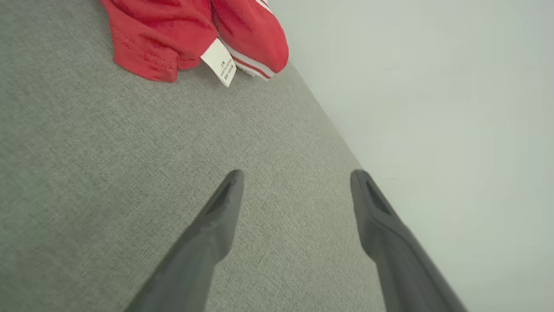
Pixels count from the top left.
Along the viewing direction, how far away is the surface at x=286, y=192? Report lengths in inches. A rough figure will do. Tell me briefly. 10 inches or so.
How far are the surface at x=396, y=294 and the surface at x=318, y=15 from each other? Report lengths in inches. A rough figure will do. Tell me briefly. roughly 22 inches
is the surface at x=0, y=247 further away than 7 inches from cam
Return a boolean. false
